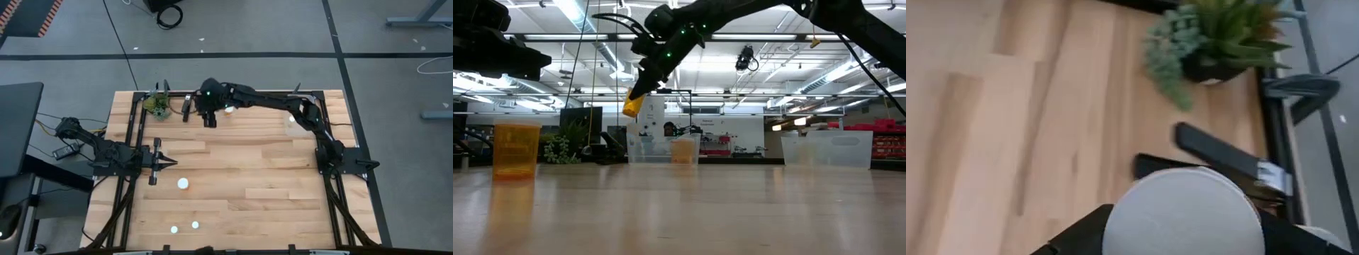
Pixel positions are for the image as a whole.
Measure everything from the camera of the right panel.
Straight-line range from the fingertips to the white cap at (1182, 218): 2.5 cm.
